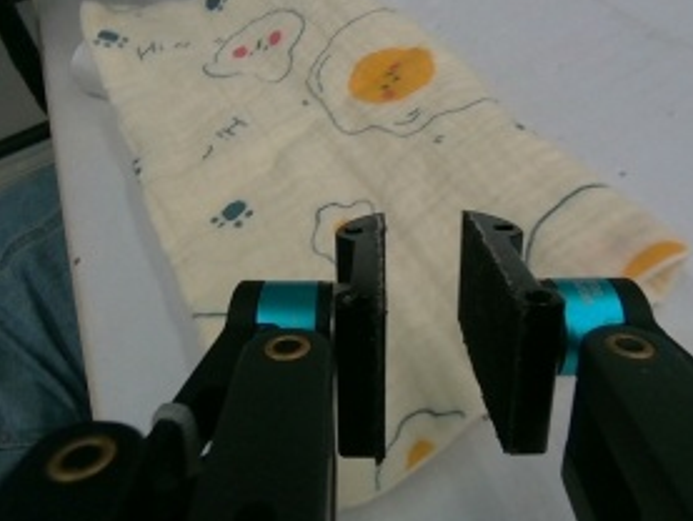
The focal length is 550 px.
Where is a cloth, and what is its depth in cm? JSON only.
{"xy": [306, 116], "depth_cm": 24.6}
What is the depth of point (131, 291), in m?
0.209
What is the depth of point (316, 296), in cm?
8.2
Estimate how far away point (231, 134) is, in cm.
25.1
